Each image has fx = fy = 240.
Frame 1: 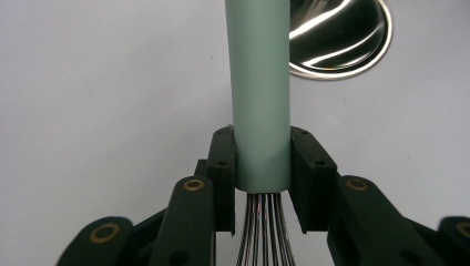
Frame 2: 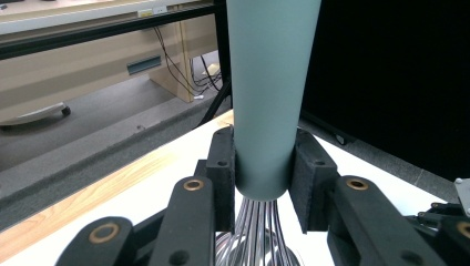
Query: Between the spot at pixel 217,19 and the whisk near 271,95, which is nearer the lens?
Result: It's the whisk near 271,95.
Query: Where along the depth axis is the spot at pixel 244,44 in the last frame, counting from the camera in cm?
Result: Roughly 6.9 cm from the viewpoint.
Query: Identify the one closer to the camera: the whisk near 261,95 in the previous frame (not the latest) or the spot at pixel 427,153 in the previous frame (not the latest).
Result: I'd say the whisk near 261,95 in the previous frame (not the latest).
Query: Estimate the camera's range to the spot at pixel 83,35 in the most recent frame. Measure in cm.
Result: Its depth is about 87.7 cm.
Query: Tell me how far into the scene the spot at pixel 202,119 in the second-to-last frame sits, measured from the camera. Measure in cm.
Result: 18.1 cm, roughly.
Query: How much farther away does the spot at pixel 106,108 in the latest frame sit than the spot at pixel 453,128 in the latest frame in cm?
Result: My estimate is 84.1 cm.
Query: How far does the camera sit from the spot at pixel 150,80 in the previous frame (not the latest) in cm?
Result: 18.9 cm.
